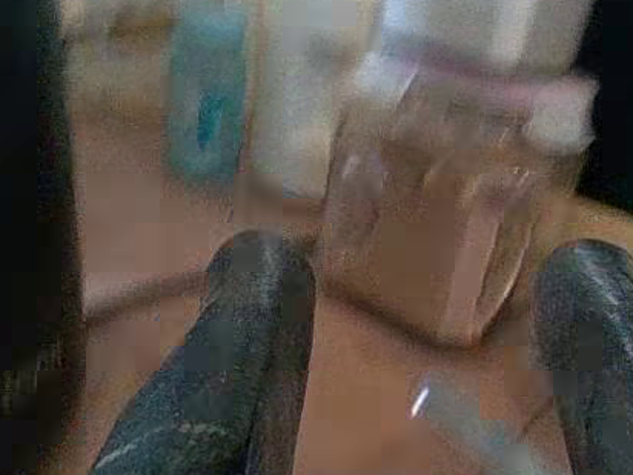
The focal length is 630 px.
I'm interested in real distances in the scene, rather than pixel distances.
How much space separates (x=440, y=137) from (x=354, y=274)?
9.3 cm

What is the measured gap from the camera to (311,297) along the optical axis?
0.102 m

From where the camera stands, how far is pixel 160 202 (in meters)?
0.439

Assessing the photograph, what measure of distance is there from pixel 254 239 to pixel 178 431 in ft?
0.153

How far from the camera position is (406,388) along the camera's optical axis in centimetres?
29.4

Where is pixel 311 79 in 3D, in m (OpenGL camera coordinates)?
(-0.003, 0.111, -0.437)

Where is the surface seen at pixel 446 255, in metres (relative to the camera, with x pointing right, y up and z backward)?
(0.063, -0.009, -0.297)

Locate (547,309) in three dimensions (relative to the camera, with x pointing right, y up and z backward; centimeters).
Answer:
(3.7, -1.2, -9.6)

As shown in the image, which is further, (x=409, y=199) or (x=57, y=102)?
(x=409, y=199)

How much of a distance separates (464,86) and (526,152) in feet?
0.135

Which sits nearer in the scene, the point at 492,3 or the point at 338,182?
the point at 492,3

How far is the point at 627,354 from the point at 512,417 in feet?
0.769

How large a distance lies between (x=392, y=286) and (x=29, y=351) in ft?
0.578

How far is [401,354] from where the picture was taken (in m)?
0.318

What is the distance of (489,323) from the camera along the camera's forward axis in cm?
31.8

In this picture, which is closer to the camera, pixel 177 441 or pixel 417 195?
pixel 177 441

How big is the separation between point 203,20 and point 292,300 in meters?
0.398

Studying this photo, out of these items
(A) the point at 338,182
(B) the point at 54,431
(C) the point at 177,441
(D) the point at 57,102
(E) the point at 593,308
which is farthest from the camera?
(A) the point at 338,182

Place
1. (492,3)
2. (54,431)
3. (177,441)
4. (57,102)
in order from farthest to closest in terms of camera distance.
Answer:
1. (492,3)
2. (54,431)
3. (57,102)
4. (177,441)

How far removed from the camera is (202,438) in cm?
5.9

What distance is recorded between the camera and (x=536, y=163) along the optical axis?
27.7cm

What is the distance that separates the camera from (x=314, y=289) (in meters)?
0.105

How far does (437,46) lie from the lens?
0.274m
